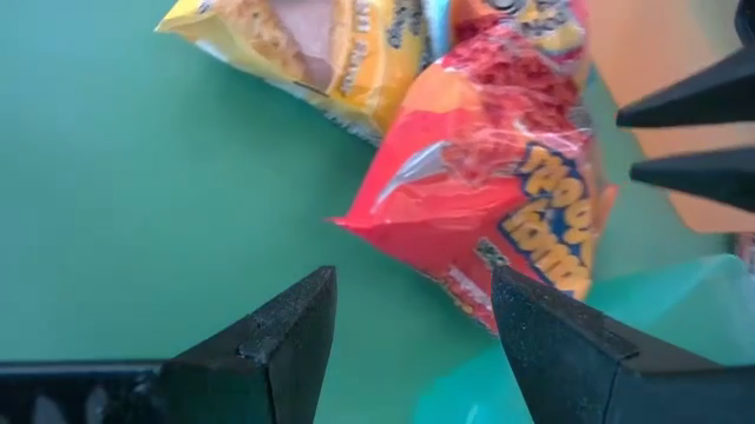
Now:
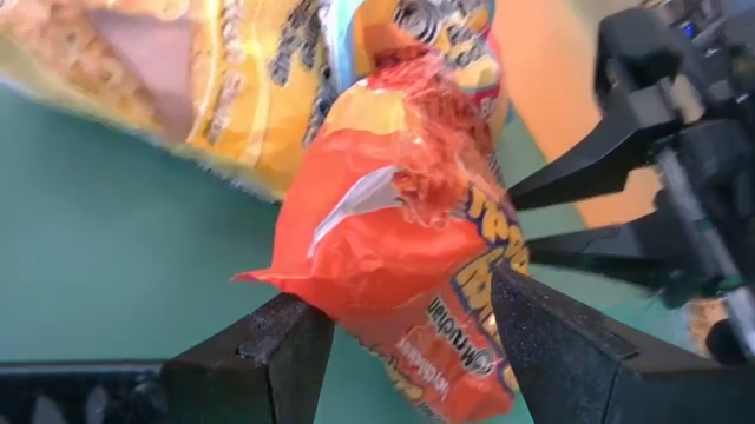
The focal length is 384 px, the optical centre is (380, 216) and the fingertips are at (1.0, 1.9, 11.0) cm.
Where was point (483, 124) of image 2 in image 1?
[564, 80]
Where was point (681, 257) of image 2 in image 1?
out of view
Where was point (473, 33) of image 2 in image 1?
[560, 0]
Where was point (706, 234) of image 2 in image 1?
out of view
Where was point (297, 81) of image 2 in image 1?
[407, 47]
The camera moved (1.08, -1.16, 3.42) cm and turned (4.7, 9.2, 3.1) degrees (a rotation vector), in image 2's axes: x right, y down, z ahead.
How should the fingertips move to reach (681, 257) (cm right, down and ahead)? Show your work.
Same point in image 1: out of view, so can't triangulate
Depth ~ 15.3 cm
Right of the camera ~ 12.2 cm
Down from the camera ~ 1.7 cm
From the fingertips = (right, down, depth) - fingertips = (12.2, 1.7, 15.3) - (1.0, 1.9, 11.0) = (11.2, -0.2, 4.3) cm
Is that point where the fingertips would close? no
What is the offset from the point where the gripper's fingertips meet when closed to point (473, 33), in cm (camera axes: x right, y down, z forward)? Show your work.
Same point in image 1: (560, 0)
Lens distortion: small, but the point shifts too little to triangulate reliably
Depth ~ 17.4 cm
Right of the camera = (x - centre x) * depth / focal length = (473 - 380) * 17.4 / 384 = 4.2 cm
Down from the camera = (y - centre y) * depth / focal length = (33 - 216) * 17.4 / 384 = -8.3 cm
From the fingertips = (right, down, depth) - fingertips = (4.2, -8.3, 17.4) - (1.0, 1.9, 11.0) = (3.2, -10.2, 6.4) cm
Is that point where the fingertips would close? no
